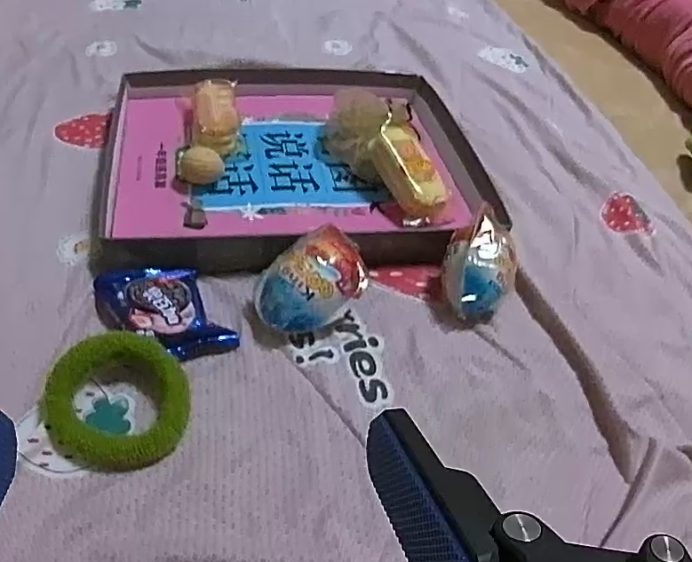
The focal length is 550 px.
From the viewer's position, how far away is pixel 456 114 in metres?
0.55

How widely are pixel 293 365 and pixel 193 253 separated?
0.10m

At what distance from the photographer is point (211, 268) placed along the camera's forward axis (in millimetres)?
362

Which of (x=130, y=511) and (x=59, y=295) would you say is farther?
(x=59, y=295)

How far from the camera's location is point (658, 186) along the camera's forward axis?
557 millimetres

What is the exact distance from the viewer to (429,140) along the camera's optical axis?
509 millimetres

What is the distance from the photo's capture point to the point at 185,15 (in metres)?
0.61

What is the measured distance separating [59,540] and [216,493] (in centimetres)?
8.2

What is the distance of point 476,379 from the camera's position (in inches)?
13.08

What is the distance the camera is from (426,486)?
95mm

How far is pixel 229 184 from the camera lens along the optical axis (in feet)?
1.40

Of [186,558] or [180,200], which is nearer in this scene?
[186,558]

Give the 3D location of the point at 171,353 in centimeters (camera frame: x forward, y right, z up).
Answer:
(30.3, -9.9, -4.3)

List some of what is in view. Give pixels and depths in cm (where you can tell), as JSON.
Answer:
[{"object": "yellow wrapped bar", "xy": [412, 174], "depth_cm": 41.4}, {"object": "fuzzy green ring", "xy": [115, 414]}, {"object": "shallow dark tray", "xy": [117, 159], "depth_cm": 41.0}, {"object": "crinkly blue foil snack packet", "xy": [163, 307], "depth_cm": 31.2}, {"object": "clear-wrapped pastry", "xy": [215, 112]}, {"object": "round walnut", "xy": [199, 163], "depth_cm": 39.8}]

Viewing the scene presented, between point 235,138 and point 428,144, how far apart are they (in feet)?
0.60

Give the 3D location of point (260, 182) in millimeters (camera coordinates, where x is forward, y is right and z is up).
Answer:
(430, -67, 79)

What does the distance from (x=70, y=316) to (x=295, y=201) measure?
19.2 centimetres

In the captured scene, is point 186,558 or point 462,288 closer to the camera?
point 186,558
